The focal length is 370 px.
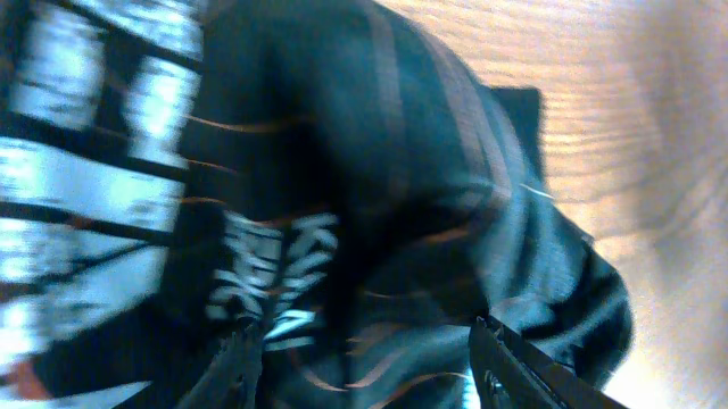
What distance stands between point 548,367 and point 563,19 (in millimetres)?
223

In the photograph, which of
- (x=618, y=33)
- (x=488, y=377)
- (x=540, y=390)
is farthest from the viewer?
(x=618, y=33)

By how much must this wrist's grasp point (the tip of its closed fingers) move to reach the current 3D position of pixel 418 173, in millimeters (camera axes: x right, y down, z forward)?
(15, -43, 11)

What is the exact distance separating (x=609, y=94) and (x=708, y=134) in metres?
0.167

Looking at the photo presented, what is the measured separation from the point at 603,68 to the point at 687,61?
13.6 cm

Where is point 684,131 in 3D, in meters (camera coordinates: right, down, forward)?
(0.261, -0.061, 0.301)

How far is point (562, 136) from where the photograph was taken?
0.705 ft

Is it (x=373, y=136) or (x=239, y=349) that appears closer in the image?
(x=239, y=349)

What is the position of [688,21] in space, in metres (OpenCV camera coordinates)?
(0.270, -0.155, 0.308)

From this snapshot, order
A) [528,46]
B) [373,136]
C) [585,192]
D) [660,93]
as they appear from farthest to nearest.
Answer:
[660,93] > [585,192] > [528,46] > [373,136]

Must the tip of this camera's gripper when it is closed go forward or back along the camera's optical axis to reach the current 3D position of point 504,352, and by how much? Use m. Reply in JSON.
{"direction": "back", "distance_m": 0.021}

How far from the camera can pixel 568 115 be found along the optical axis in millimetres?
218

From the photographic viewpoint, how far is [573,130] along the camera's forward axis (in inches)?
8.70

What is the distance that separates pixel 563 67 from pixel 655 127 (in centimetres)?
12.1

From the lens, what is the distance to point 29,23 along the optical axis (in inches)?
3.49

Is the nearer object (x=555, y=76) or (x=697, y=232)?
(x=555, y=76)

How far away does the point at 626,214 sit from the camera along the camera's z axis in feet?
0.827

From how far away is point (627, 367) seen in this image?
9.86 inches

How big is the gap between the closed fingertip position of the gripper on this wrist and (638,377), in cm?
26.8

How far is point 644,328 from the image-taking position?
0.863 feet

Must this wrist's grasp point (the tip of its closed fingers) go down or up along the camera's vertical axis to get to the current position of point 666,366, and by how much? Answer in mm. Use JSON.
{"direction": "down", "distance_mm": 89}

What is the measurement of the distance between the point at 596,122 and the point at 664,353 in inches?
7.51

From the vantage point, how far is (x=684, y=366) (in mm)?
295

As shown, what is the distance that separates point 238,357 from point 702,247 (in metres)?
0.396

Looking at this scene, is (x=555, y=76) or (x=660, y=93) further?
(x=660, y=93)

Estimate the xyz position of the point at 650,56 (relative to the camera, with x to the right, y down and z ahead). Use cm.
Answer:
(21.1, -11.1, 27.3)

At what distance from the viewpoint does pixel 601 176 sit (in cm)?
23.6
